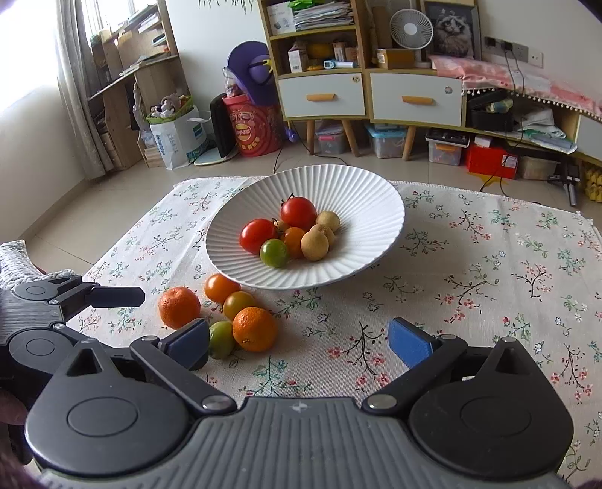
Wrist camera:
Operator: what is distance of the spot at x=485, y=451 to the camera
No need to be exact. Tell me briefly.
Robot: I'd estimate 3 cm.
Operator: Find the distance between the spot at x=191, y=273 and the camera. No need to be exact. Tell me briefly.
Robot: Around 32 cm.
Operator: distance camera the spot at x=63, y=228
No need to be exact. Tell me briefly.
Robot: 138 cm or so.
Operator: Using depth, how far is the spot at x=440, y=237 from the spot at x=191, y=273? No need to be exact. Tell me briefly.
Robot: Roughly 30 cm in a straight line.
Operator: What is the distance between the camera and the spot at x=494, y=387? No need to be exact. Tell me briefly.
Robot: Looks like 5 cm.
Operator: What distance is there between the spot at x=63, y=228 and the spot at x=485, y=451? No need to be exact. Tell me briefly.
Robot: ~212 cm
